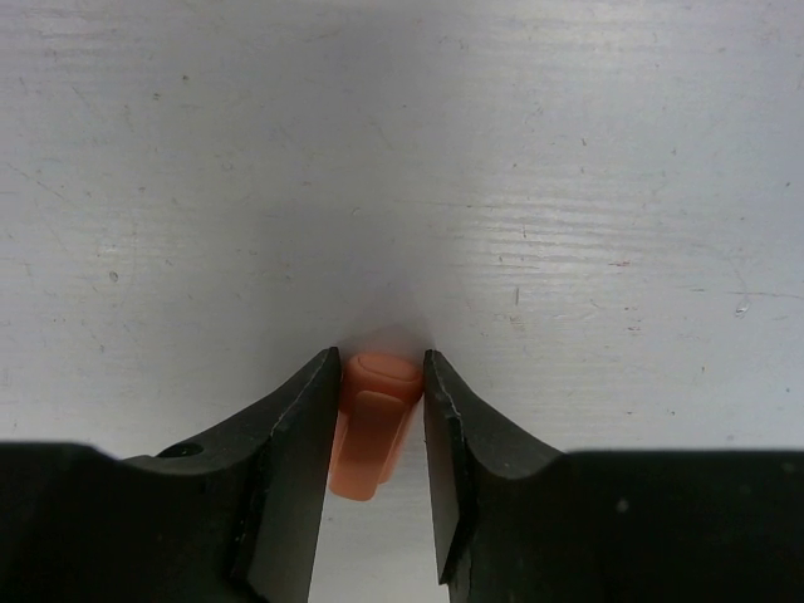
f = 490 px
**Question:** How far must the arm move sideways so the gripper is aligned with the orange cap? Tell me briefly.
**Answer:** 0.2 centimetres to the left, approximately.

